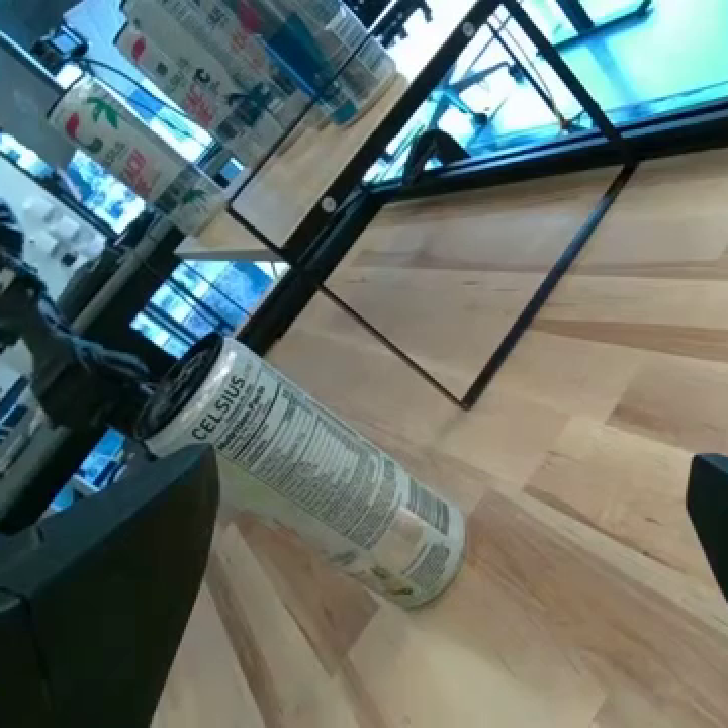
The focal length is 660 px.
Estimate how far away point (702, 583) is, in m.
0.228
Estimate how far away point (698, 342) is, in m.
0.298
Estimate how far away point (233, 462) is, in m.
0.257
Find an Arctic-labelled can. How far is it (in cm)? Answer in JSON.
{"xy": [306, 474], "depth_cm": 27.0}
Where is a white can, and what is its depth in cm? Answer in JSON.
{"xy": [92, 112], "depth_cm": 54.9}
